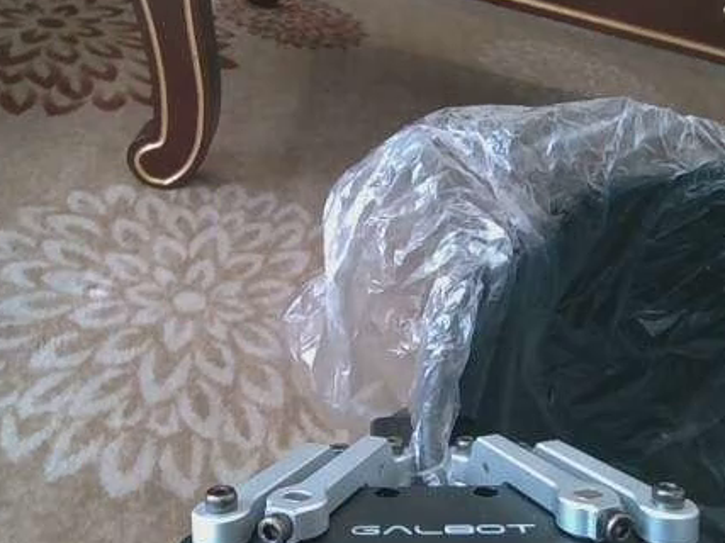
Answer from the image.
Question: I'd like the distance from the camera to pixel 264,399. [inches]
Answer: 24

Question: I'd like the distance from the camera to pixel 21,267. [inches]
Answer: 26

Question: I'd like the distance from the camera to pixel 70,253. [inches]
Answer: 27

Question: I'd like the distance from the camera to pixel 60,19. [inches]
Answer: 43

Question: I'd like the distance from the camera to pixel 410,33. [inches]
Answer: 55

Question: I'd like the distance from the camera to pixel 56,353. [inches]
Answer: 23

